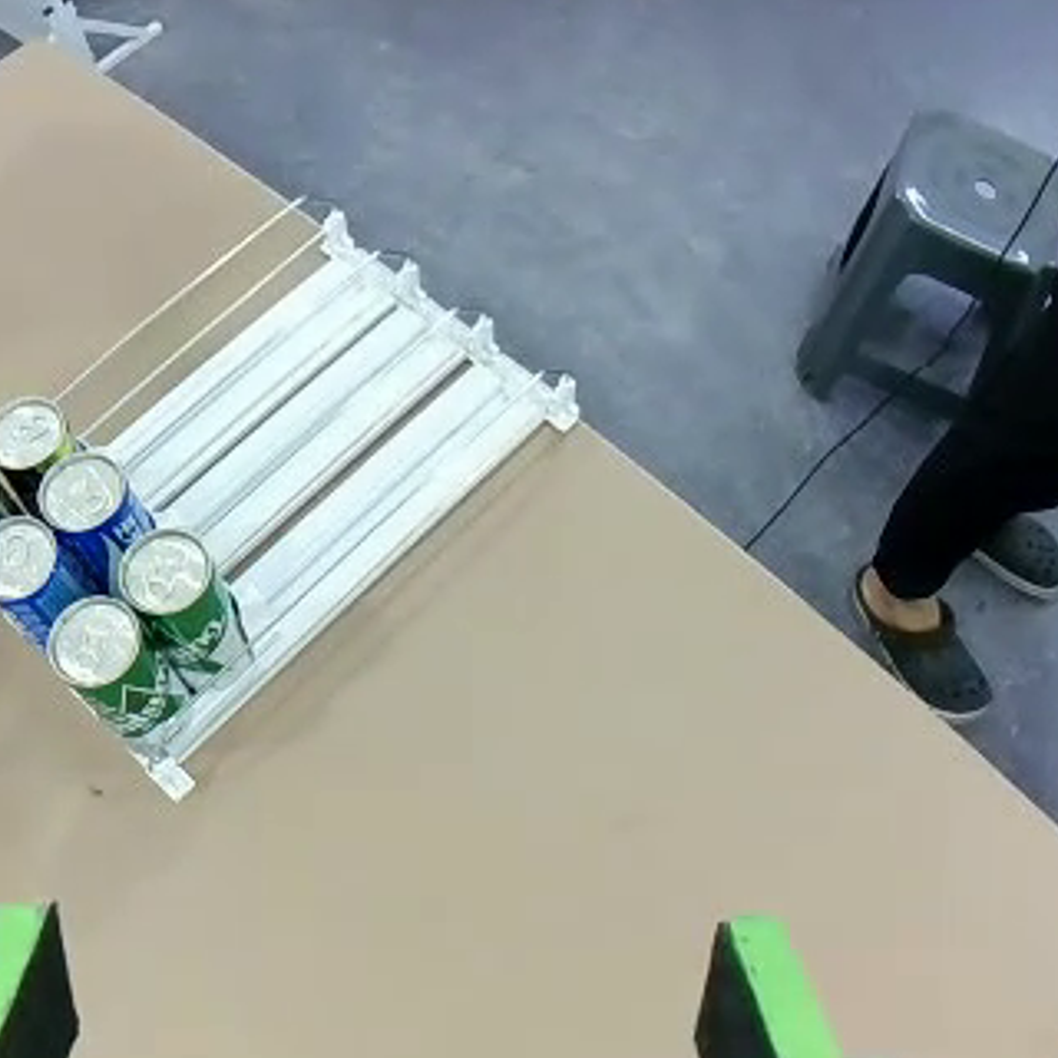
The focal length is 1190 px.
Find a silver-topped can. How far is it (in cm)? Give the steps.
Position in the image: (107, 659)
Opposite edges: (84, 699), (145, 638)
Size in pixels = √((145 − 84)² + (699 − 638)²) = 86 px
True size ≈ 4.7 cm
Distance = focal length × true size ÷ size in pixels = 1190 × 4.7 ÷ 86 = 65.0 cm
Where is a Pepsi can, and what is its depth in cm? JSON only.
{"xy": [24, 570], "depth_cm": 64.9}
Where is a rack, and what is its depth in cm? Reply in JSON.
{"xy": [342, 428], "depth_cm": 82.0}
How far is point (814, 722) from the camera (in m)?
0.715
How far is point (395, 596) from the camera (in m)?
0.772
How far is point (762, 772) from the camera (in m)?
0.707
